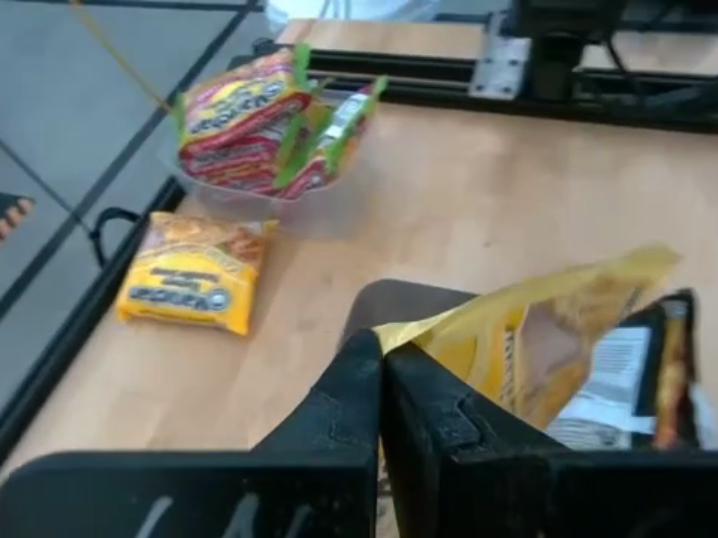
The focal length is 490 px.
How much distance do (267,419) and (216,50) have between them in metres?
2.42

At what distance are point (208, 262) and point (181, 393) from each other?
0.12m

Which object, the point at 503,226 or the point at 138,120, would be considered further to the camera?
the point at 138,120

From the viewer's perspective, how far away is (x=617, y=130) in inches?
20.82

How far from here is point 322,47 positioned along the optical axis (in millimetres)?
691

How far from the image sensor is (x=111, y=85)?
7.529 feet

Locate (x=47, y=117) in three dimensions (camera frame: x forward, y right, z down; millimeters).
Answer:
(2197, -1468, -715)

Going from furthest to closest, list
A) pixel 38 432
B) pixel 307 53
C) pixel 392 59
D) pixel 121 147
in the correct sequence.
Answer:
pixel 121 147 → pixel 392 59 → pixel 307 53 → pixel 38 432

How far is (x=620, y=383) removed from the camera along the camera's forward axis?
0.26m

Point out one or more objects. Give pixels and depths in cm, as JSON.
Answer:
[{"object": "yellow noodle packet", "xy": [557, 336], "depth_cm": 13.3}]

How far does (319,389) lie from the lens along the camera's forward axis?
0.247ft

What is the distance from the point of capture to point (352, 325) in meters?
0.35

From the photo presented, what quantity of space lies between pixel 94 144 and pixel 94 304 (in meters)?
1.91

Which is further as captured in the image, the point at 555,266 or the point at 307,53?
the point at 307,53

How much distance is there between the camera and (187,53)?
2.39 m

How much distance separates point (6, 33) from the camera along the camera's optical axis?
275.8 cm

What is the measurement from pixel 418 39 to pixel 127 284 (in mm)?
500

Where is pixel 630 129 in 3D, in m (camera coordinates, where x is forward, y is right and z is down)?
(0.528, 0.289, -0.149)
